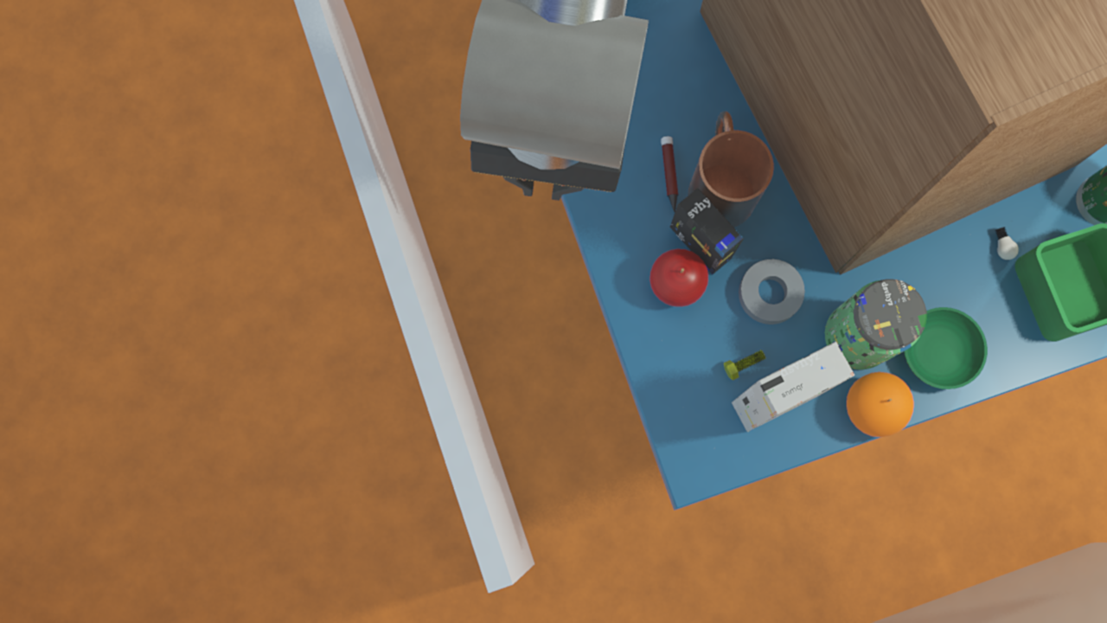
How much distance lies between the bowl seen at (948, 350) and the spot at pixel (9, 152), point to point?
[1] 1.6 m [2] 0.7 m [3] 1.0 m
1
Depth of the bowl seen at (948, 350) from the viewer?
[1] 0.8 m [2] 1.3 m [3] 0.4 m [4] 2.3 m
2
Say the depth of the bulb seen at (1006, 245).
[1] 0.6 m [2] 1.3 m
2
